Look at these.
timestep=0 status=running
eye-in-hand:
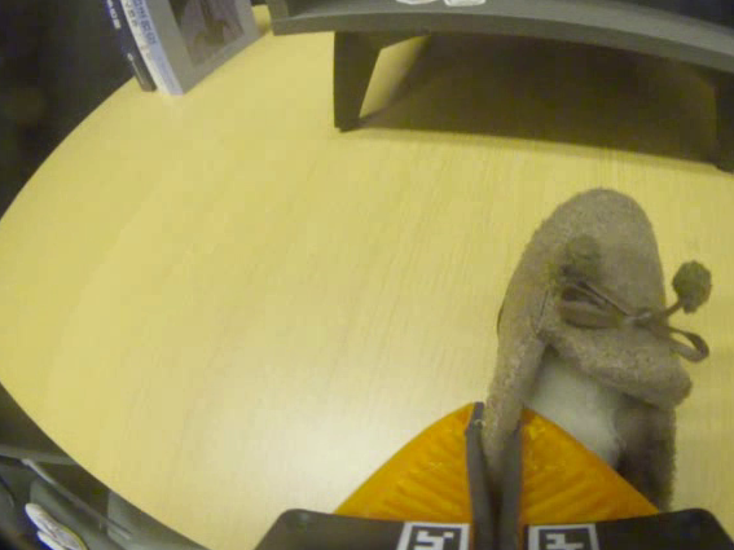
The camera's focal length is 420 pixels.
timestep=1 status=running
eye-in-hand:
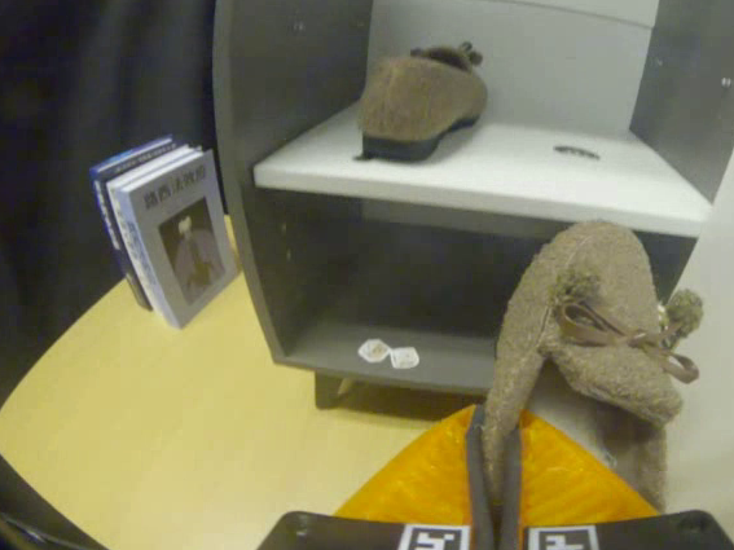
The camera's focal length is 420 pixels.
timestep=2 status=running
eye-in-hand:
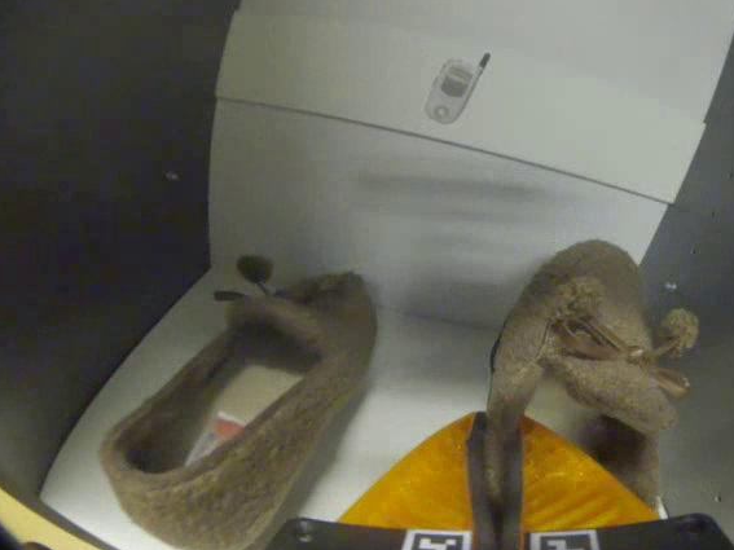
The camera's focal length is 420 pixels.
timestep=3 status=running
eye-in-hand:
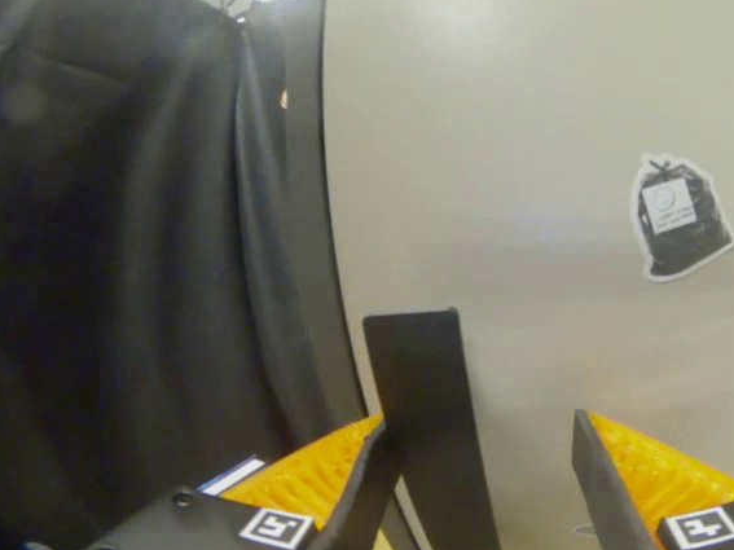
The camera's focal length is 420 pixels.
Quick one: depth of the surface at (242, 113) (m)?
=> 0.927
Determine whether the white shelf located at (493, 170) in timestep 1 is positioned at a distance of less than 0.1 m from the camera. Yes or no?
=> no
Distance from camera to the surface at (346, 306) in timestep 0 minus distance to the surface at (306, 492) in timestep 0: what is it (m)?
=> 0.049
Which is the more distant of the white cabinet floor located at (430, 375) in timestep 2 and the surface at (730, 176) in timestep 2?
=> white cabinet floor located at (430, 375) in timestep 2
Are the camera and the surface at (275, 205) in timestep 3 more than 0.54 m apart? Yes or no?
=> yes
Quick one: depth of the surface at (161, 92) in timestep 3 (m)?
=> 0.799
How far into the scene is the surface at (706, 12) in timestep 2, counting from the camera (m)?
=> 0.168
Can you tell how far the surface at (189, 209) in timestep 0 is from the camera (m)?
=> 0.328
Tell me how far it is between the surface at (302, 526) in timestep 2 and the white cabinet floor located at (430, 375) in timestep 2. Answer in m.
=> 0.211
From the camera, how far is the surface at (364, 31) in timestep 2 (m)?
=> 0.234
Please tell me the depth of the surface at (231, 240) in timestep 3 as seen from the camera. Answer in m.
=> 0.925
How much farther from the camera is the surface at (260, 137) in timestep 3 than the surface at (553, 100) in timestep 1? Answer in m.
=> 0.442
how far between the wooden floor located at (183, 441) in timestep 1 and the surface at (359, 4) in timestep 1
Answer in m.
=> 0.588
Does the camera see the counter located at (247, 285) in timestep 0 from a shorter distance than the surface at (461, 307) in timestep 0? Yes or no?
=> no
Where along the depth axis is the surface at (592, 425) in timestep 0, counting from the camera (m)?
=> 0.130
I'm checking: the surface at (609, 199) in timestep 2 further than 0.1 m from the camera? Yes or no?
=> yes
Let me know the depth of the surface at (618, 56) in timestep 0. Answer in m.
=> 0.339
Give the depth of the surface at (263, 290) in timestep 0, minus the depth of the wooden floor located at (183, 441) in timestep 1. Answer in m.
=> -0.158
